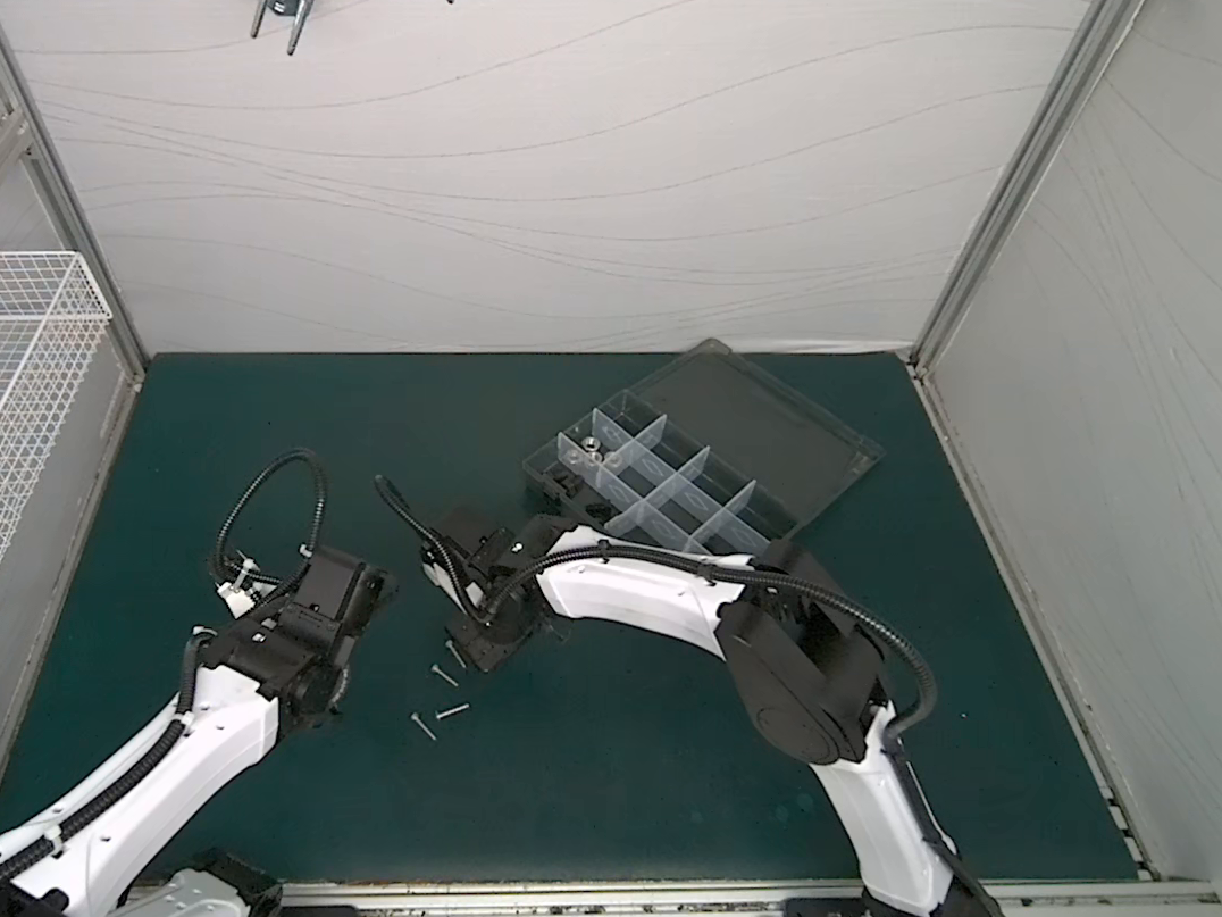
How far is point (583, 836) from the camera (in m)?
0.814
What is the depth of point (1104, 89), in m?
0.929
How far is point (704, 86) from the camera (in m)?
0.963
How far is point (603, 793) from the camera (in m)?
0.848
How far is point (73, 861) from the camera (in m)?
0.435
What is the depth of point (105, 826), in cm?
45.5
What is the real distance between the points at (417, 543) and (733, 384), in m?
0.643
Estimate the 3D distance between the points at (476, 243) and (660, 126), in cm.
27.9
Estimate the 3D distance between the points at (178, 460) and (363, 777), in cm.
51.5
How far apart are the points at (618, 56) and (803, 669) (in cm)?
68.7
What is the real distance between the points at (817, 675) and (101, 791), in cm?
44.1
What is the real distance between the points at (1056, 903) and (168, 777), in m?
0.824
